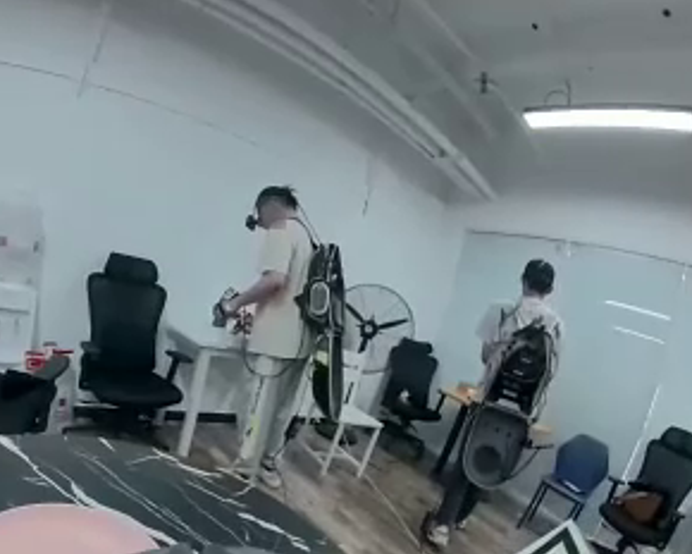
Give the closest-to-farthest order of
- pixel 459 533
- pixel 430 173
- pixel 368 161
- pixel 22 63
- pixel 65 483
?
pixel 65 483 → pixel 22 63 → pixel 459 533 → pixel 368 161 → pixel 430 173

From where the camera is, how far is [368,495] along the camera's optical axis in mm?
2189

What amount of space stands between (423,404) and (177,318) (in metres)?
2.665

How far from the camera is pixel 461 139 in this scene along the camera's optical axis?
4.092 metres

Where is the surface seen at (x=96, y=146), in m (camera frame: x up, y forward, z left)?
(0.857, 1.788, 1.347)

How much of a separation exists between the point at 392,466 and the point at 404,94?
317.6 cm

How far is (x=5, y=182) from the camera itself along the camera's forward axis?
4.616ft

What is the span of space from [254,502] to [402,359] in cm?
354.7

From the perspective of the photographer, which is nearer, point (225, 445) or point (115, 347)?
point (115, 347)

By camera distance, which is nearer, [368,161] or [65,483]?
[65,483]

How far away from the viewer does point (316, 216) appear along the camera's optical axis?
9.979 ft

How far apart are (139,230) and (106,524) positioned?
6.682ft

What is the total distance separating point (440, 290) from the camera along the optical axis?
432.7cm

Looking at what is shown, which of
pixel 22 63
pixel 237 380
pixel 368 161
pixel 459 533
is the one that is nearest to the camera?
pixel 22 63

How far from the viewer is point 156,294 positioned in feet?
6.527

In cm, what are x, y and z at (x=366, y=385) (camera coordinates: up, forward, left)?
(-107.9, 370.9, -24.2)

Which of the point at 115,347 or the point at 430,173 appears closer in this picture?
the point at 115,347

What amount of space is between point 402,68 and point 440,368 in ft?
9.630

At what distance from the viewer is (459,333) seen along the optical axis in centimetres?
409.0

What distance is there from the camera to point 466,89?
3446 millimetres

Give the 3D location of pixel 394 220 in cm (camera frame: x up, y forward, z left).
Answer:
(54.1, 380.1, -47.6)

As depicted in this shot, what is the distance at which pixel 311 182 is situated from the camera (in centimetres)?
299.4

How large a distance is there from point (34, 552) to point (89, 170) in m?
2.136
